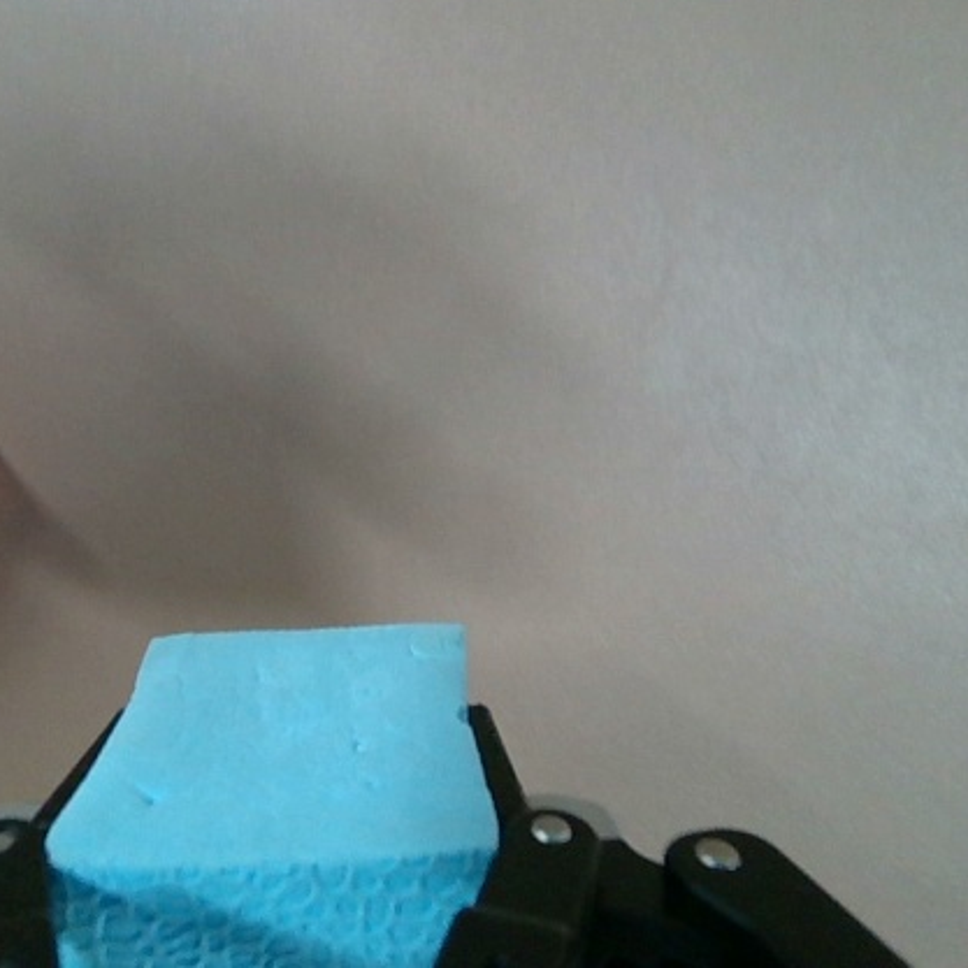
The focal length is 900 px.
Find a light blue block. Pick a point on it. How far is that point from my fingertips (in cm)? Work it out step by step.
Where the fingertips would meet: at (303, 741), depth ≈ 16.4 cm
Light blue block: at (282, 806), depth ≈ 11.2 cm
Forward = object depth − fingertip depth = 11.2 − 16.4 = -5.2 cm
Right of the fingertips ≈ 0.1 cm
Down from the fingertips ≈ -1.1 cm
Straight-line distance = √(forward² + right² + down²) = √((-5.2)² + 0.1² + (-1.1)²) = 5.3 cm
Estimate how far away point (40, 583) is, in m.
0.28
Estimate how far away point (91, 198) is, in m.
0.26
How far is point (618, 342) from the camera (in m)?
0.24
